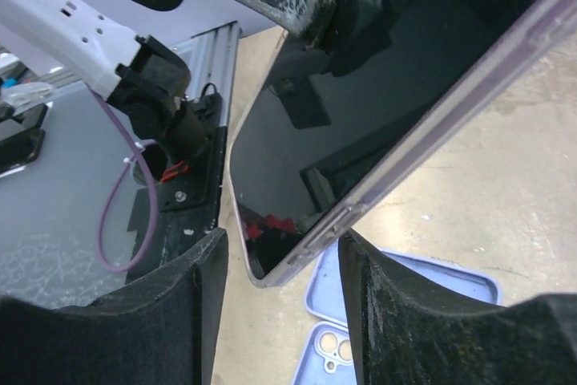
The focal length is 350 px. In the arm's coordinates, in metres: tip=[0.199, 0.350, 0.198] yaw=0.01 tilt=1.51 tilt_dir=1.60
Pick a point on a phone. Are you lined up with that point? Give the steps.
Phone: pixel (439, 52)
Going straight down, the gripper lands at: (283, 233)
Gap right in the picture ≈ 0.061 m
Gap up in the picture ≈ -0.012 m (as if seen from straight overhead; perspective puts the point's pixel above the landing spot)
Picture right, in the arm's axes = (cos(yaw), sin(yaw)) = (cos(0.01), sin(0.01)) = (1.000, 0.010)
Picture up, in the arm's axes = (-sin(yaw), cos(yaw)) = (-0.010, 1.000)
Move = gap right × picture right + gap up × picture up = 0.061 × (1.000, 0.010) + (-0.012) × (-0.010, 1.000) = (0.061, -0.011) m
New position = tip + move = (0.199, 0.350) + (0.061, -0.011) = (0.260, 0.339) m
Length of the move = √(0.061² + (-0.011)²) = 0.062 m
Lined up (within 0.02 m)? 0.062 ≥ 0.02, so no
